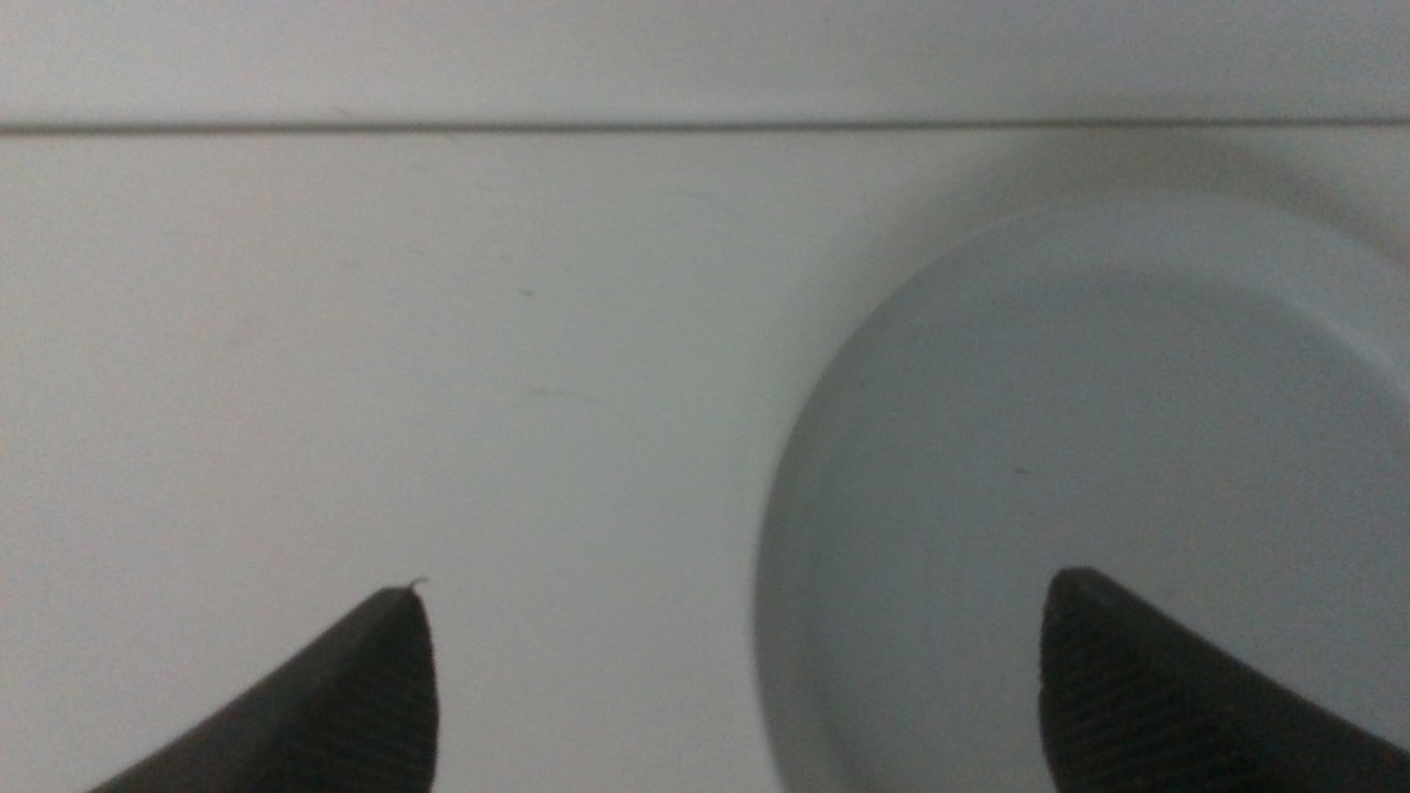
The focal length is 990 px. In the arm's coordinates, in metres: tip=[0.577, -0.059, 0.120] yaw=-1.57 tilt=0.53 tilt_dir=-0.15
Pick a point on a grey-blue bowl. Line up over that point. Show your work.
Grey-blue bowl: at (1102, 443)
Going straight down, the gripper lands at: (694, 594)
Offset right in the picture ≈ 0.097 m
Offset up in the picture ≈ 0.030 m
Picture right, in the arm's axes = (cos(yaw), sin(yaw)) = (cos(-1.57), sin(-1.57)) = (0.001, -1.000)
Picture up, in the arm's axes = (-sin(yaw), cos(yaw)) = (1.000, 0.001)
Move = offset right * picture right + offset up * picture up = 0.097 * (0.001, -1.000) + 0.030 * (1.000, 0.001) = (0.030, -0.097) m
Goal = tip + move = (0.577, -0.059) + (0.030, -0.097) = (0.607, -0.156) m
Length of the move = sqrt(0.030^2 + (-0.097)^2) = 0.102 m
Lined up already (within 0.02 m)? 0.102 >= 0.02, so no
